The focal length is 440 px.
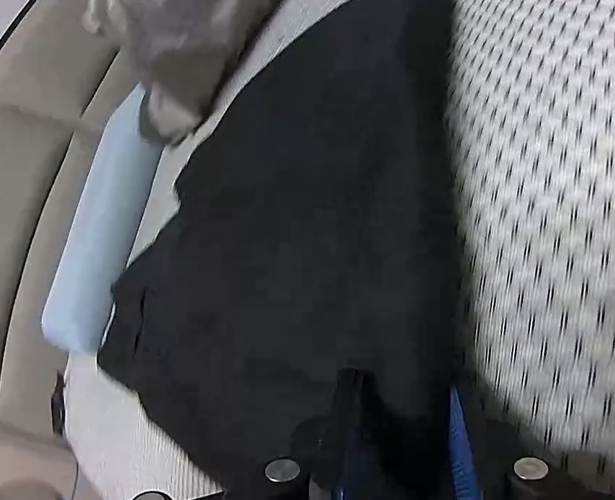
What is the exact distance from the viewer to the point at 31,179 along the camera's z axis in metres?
1.238

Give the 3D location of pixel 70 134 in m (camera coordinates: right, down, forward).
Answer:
(-0.839, -0.400, 1.341)

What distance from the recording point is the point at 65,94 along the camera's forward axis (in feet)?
4.456

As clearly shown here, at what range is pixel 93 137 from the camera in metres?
1.378

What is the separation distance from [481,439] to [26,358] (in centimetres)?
140.4

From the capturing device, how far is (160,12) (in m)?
0.535

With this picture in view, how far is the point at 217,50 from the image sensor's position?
1.991 feet

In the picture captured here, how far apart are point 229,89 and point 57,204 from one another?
3.117 feet

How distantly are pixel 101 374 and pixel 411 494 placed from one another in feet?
1.946

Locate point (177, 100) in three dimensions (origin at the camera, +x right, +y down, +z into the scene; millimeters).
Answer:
(-213, -235, 655)

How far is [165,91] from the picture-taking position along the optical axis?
2.141ft

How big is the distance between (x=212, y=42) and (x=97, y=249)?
0.456 m

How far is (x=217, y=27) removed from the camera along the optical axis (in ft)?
1.930

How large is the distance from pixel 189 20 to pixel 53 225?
95.6 cm

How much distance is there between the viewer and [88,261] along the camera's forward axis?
0.809 m

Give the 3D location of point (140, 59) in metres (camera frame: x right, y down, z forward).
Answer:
(-0.270, -0.291, 0.606)

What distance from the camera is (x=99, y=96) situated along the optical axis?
55.87 inches

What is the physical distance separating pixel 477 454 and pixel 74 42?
6.077ft
